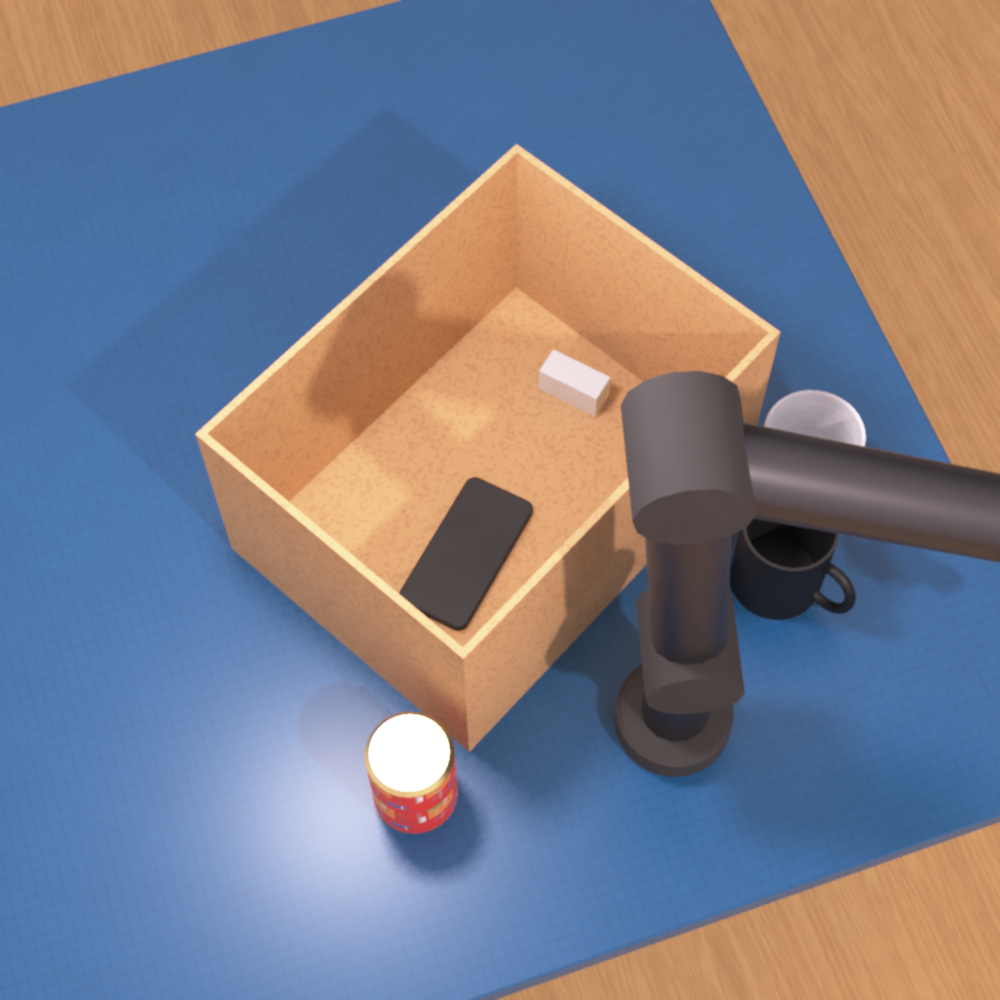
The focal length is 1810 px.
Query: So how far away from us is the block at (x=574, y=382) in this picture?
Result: 1.73m.
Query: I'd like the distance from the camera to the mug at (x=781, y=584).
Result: 1.59m.
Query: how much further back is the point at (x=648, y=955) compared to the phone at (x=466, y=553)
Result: 0.56m.
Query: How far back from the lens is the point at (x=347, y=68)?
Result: 1.95m.
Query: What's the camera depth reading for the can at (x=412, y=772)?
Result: 1.48m.
